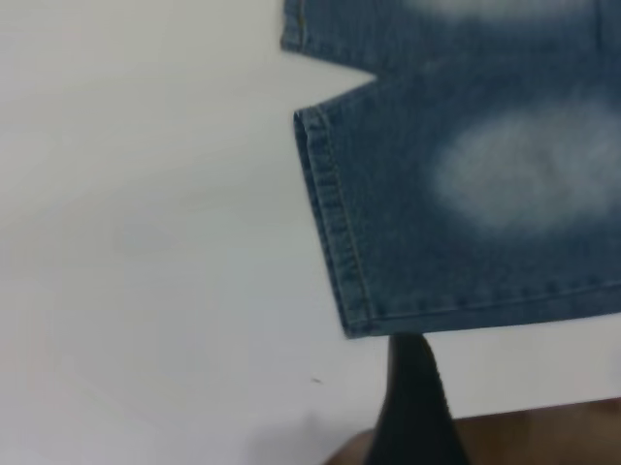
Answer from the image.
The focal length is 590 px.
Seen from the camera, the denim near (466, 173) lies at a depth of 0.433 m.
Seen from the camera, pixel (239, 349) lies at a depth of 0.420 m.
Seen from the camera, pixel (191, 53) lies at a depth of 0.474 m.
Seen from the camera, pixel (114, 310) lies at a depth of 0.431 m.
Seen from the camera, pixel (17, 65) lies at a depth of 0.478 m.
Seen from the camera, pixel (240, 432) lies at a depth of 0.401 m.
